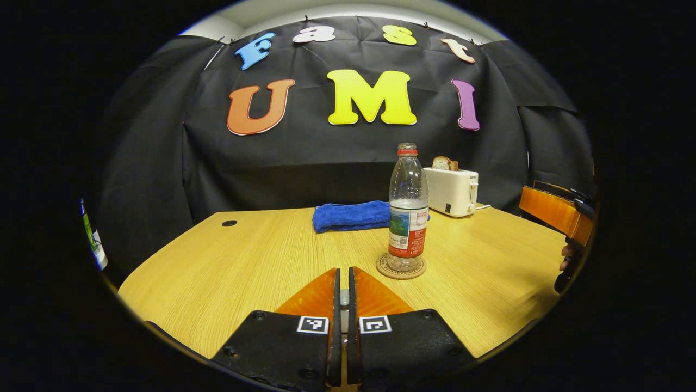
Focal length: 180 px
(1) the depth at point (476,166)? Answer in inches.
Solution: About 24.5 inches from the camera.
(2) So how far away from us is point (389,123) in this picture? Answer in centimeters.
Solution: Estimated at 57.7 centimeters.
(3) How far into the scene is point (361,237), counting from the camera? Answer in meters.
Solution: It's about 0.389 meters away.
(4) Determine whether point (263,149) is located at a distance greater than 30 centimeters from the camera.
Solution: yes
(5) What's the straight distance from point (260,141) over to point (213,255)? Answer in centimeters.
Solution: About 47.9 centimeters.
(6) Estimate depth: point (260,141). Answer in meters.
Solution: It's roughly 0.564 meters from the lens.
